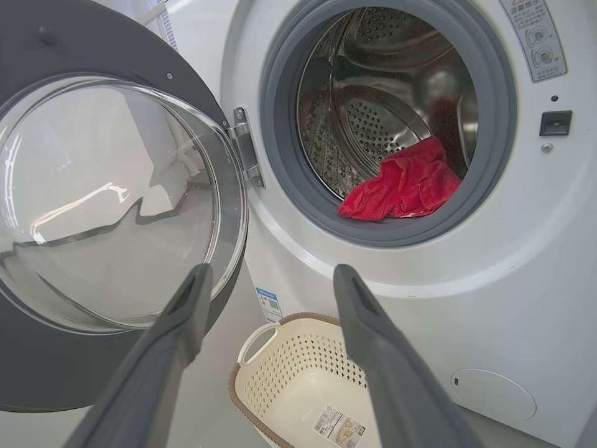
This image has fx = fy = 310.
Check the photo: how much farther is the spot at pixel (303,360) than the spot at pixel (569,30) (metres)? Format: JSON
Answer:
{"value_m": 0.360}
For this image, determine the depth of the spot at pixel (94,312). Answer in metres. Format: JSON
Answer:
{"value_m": 0.301}
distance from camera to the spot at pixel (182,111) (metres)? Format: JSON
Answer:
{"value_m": 0.384}
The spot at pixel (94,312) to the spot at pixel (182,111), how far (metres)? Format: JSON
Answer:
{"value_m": 0.269}
